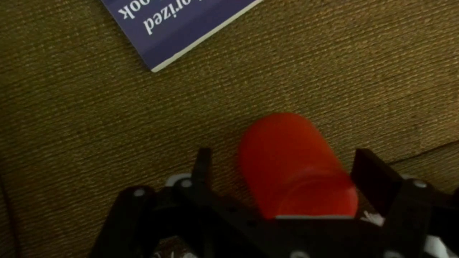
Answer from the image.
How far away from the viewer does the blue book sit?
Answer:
0.201 m
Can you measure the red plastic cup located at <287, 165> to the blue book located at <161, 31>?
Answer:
0.136 m
